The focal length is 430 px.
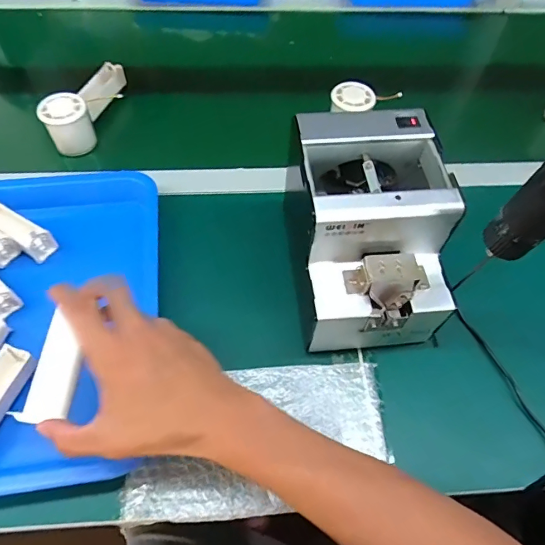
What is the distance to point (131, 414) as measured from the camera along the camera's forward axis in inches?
11.28

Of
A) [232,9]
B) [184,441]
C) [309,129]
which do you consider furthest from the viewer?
[232,9]

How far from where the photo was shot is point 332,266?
0.39 m

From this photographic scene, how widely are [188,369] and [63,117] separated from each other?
0.41 m

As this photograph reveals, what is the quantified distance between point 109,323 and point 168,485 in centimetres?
15.5

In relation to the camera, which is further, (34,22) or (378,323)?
(34,22)

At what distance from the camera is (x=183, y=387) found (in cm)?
29.5

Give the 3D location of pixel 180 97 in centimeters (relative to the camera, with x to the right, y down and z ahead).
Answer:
(-14.8, -28.2, 69.6)

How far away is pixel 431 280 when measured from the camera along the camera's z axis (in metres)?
0.39

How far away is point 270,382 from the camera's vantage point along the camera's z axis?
409 millimetres

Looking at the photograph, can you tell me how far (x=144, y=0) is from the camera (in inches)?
32.06

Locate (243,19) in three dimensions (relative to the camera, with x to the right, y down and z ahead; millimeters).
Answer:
(-57, -505, 864)

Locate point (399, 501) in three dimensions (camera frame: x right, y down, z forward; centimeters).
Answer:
(8.6, 15.4, 29.0)

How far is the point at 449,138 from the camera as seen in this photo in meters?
1.05

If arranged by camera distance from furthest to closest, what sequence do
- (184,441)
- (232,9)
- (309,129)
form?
(232,9) → (309,129) → (184,441)

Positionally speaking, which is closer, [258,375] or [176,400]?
[176,400]

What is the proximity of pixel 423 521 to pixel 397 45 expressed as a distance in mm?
982

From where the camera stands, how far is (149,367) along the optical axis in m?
0.29

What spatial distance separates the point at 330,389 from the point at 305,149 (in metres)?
0.22

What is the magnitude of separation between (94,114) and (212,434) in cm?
48.6

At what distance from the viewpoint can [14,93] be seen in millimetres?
1111

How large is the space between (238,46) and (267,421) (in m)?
0.85

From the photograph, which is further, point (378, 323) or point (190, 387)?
point (378, 323)
